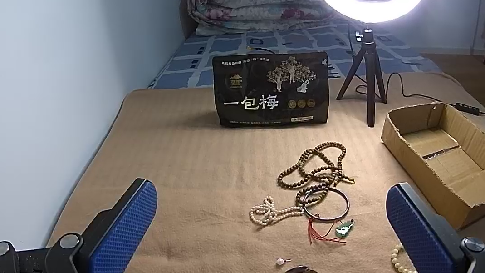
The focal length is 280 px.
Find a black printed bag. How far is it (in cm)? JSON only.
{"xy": [258, 90], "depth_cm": 58.1}
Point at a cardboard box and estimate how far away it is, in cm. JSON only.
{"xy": [462, 172], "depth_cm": 41.3}
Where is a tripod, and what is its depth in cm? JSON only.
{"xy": [367, 53], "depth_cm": 57.6}
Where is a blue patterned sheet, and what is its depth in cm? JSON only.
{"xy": [190, 66], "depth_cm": 97.5}
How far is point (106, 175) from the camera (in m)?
0.461
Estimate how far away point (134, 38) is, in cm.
75.9
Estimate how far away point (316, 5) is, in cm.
129.5
